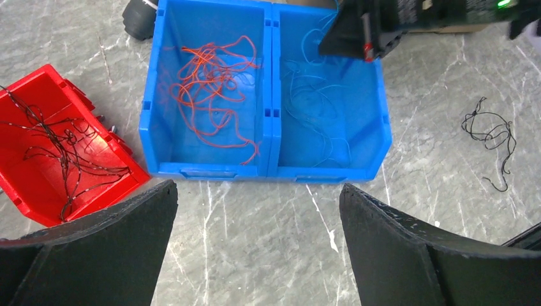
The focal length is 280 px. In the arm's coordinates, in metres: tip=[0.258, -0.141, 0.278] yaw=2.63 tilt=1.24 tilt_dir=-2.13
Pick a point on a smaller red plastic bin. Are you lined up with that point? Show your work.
Smaller red plastic bin: at (30, 176)
Going straight down, the gripper lands at: (239, 229)
Error right in the picture: about -0.267 m
Error up in the picture: about 0.055 m
Picture right, in the arm's axes = (cos(yaw), sin(yaw)) = (cos(2.63), sin(2.63)) = (-0.872, 0.490)
Picture up, in the arm's axes = (-sin(yaw), cos(yaw)) = (-0.490, -0.872)
Move = error right * picture right + error up * picture up = -0.267 * (-0.872, 0.490) + 0.055 * (-0.490, -0.872) = (0.206, -0.179) m
Goal = tip + move = (0.258, -0.141) + (0.206, -0.179) = (0.464, -0.320) m
Distance to move = sqrt(0.206^2 + (-0.179)^2) = 0.273 m
Lined up (within 0.02 m)? 0.273 >= 0.02, so no
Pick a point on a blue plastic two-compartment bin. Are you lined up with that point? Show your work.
Blue plastic two-compartment bin: at (312, 111)
Going straight down, the gripper lands at: (239, 229)
Error right in the picture: about 0.115 m
Error up in the picture: about 0.194 m
Picture right, in the arm's axes = (cos(yaw), sin(yaw)) = (cos(2.63), sin(2.63)) = (-0.872, 0.490)
Picture up, in the arm's axes = (-sin(yaw), cos(yaw)) = (-0.490, -0.872)
Move = error right * picture right + error up * picture up = 0.115 * (-0.872, 0.490) + 0.194 * (-0.490, -0.872) = (-0.195, -0.113) m
Goal = tip + move = (0.258, -0.141) + (-0.195, -0.113) = (0.063, -0.254) m
Distance to move = sqrt((-0.195)^2 + (-0.113)^2) = 0.225 m
Lined up (within 0.02 m)? 0.225 >= 0.02, so no
